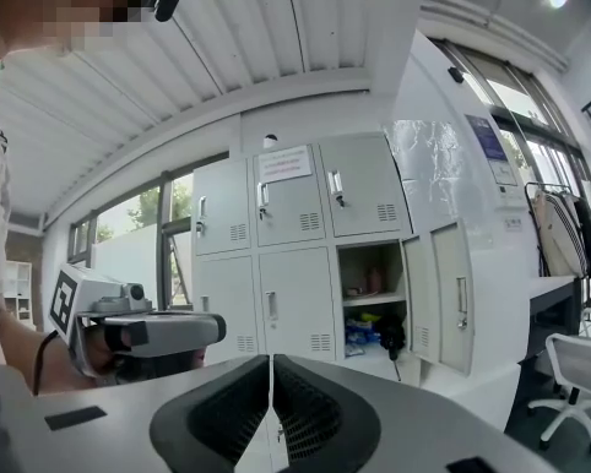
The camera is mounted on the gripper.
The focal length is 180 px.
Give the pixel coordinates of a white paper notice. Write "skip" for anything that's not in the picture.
column 287, row 164
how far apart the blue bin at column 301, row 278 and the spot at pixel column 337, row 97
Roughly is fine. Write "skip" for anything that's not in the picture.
skip
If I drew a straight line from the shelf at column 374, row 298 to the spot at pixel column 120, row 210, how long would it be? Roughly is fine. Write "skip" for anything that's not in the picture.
about 297 cm
